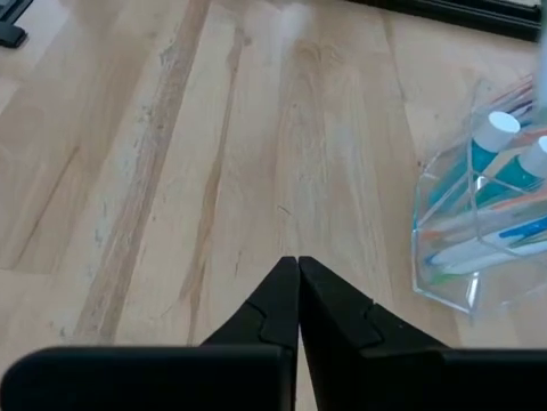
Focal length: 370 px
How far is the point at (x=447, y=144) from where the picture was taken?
39.0 centimetres.
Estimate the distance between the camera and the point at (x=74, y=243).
The point at (x=74, y=243) sits about 24.6 centimetres away.
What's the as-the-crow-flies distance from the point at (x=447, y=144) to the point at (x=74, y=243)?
approx 36.0 centimetres
